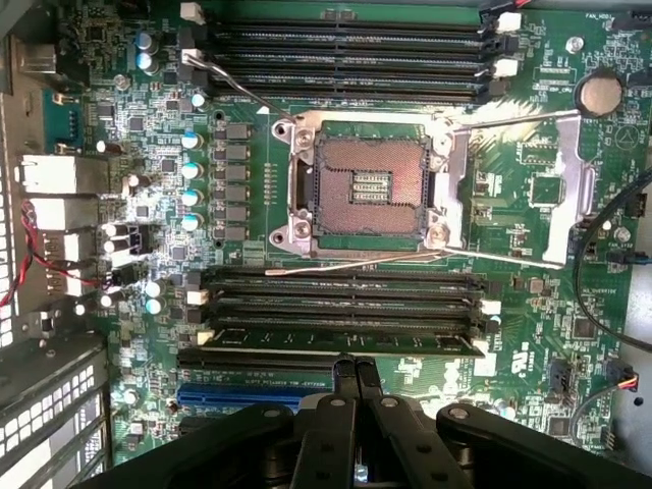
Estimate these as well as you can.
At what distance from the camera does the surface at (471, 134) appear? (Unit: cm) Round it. The depth is 20 cm.
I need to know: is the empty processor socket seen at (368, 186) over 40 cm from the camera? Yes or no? no
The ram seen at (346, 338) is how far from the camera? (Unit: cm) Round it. 21 cm.
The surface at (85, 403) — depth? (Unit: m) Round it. Depth: 0.20 m.
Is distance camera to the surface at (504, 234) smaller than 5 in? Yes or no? no
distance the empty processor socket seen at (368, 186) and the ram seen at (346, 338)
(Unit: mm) Approximately 80 mm.
